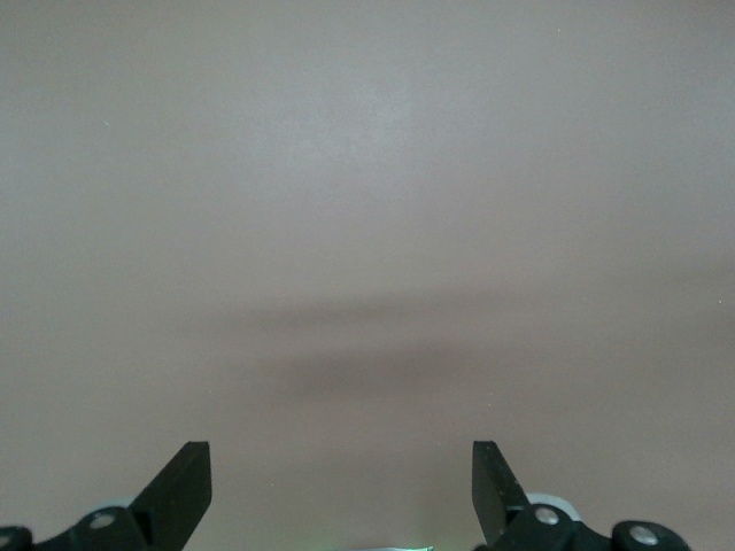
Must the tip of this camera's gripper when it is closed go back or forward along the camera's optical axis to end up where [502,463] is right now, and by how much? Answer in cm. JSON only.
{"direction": "back", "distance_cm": 3.3}

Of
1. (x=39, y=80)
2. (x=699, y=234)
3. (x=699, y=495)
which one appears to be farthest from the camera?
(x=699, y=495)

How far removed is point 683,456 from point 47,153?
97.1 centimetres

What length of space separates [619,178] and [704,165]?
112mm

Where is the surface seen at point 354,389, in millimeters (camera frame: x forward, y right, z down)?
(623, -23, 153)

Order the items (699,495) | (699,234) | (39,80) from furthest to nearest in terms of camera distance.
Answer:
1. (699,495)
2. (699,234)
3. (39,80)

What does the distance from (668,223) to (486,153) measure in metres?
0.265

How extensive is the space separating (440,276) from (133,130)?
0.431 meters

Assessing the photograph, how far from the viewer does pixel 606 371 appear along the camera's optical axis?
0.626 m

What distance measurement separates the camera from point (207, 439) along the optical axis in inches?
24.90

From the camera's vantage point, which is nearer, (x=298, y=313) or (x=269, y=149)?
(x=269, y=149)

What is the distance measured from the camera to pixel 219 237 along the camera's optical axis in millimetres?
579

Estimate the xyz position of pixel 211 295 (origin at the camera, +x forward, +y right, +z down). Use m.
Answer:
(0.594, -0.213, 0.020)

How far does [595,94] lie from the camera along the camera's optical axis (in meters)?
0.555

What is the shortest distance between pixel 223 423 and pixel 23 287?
0.320 metres

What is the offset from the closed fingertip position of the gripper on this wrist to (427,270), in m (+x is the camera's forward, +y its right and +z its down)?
(0.429, 0.086, -0.076)

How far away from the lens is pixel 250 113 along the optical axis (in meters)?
0.551

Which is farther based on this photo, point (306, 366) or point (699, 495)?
point (699, 495)

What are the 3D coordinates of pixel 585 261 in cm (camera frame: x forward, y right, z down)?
(59.6, 28.8, -2.6)

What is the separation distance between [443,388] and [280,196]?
0.343m

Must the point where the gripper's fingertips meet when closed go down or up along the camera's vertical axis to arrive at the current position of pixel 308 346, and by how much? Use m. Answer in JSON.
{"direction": "down", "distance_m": 0.028}

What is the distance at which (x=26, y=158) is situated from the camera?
0.555 m

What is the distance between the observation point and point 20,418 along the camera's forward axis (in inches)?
24.42

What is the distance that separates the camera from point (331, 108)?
552 mm

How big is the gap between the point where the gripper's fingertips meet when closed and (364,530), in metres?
0.592

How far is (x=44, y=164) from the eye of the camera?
0.557 metres

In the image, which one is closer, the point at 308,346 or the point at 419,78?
the point at 419,78
